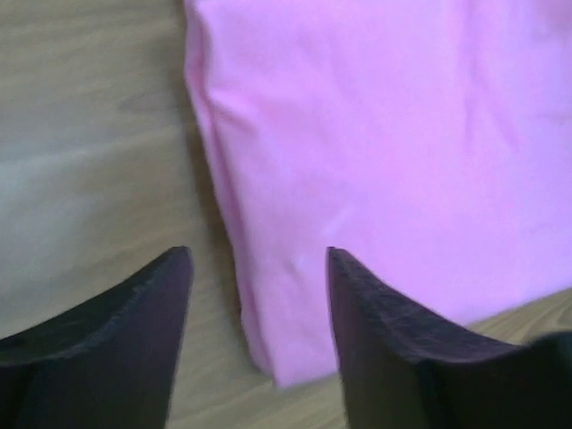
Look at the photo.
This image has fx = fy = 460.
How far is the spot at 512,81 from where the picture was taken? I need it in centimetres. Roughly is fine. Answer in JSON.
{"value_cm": 26}
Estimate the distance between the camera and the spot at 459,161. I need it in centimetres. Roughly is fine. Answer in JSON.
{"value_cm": 25}
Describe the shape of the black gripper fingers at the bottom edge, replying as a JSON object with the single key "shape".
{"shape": "tapered"}
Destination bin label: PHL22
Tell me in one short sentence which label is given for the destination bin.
The destination bin label is PHL22.
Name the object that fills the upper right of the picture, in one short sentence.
It is a piece of pink cloth.
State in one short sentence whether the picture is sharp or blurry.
The picture is blurry.
